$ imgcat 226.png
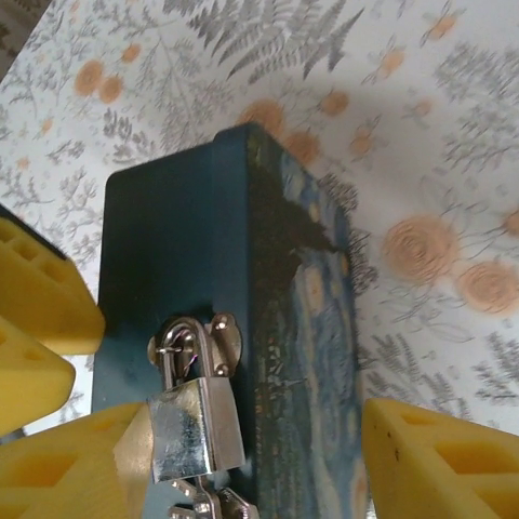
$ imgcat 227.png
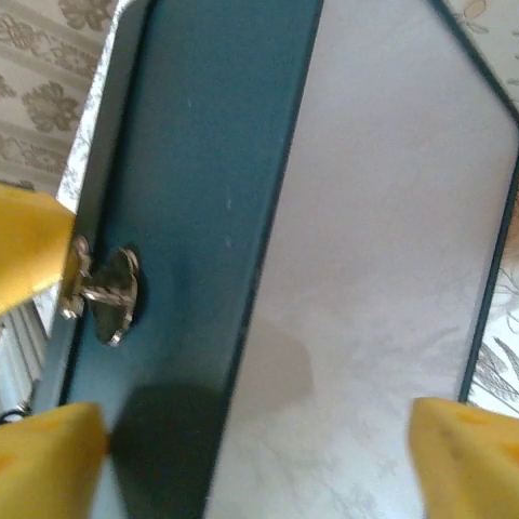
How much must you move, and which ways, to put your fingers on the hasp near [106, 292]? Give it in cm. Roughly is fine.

3 centimeters left, 3 centimeters up and 1 centimeter forward to reach the hasp near [106, 292].

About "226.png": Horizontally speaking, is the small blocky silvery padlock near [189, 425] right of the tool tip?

No.

